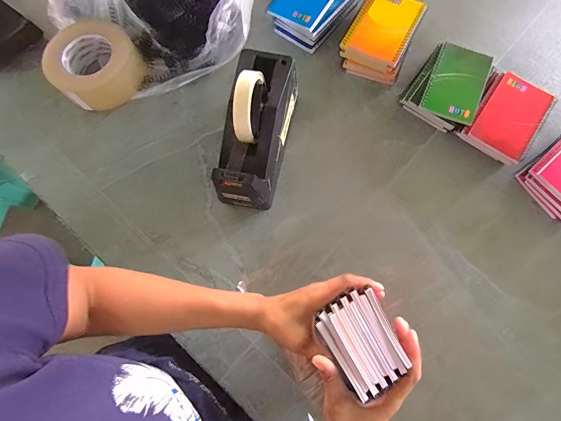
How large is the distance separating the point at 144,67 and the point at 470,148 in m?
0.556

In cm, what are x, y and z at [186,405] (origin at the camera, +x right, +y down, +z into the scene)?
(-8.2, 17.4, 31.3)

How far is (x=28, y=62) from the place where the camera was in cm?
64.5

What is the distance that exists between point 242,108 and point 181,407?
0.321 m

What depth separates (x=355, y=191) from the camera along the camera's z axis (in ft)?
1.617

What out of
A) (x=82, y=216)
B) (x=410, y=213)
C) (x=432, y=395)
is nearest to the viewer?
(x=432, y=395)

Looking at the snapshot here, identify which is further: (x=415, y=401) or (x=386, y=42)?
(x=386, y=42)

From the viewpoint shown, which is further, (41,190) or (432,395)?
(41,190)

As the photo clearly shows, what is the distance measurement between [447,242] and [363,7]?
407mm

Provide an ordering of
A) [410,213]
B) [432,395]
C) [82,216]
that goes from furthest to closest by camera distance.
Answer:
[82,216] → [410,213] → [432,395]

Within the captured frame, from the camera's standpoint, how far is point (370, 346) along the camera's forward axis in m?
0.317

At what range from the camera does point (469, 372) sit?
406 millimetres

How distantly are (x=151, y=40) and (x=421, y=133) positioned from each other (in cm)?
47.5

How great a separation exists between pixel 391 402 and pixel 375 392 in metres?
0.027

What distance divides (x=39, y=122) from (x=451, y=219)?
0.685m

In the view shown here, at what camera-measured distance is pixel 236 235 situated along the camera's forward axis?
493 mm

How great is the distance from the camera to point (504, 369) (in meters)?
0.402

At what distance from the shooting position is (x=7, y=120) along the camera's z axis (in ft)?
2.050

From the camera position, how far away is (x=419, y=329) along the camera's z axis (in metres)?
0.435

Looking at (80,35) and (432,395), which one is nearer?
(432,395)

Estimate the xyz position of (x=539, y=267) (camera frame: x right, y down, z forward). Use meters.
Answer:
(0.364, 0.081, 0.430)

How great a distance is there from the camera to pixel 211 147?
21.28 inches

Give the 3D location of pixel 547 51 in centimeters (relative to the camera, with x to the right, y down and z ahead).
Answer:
(46.5, -27.7, 53.1)
